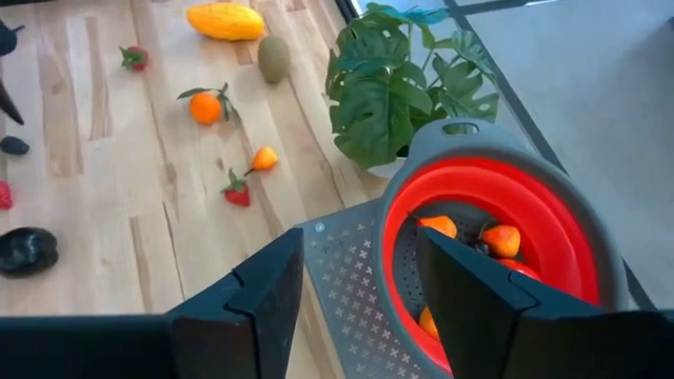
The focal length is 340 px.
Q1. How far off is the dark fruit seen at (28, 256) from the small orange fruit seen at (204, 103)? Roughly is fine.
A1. 27 cm.

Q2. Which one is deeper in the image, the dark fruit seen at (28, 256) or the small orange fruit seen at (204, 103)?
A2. The small orange fruit.

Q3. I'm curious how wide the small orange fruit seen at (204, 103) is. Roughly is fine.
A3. 4 cm.

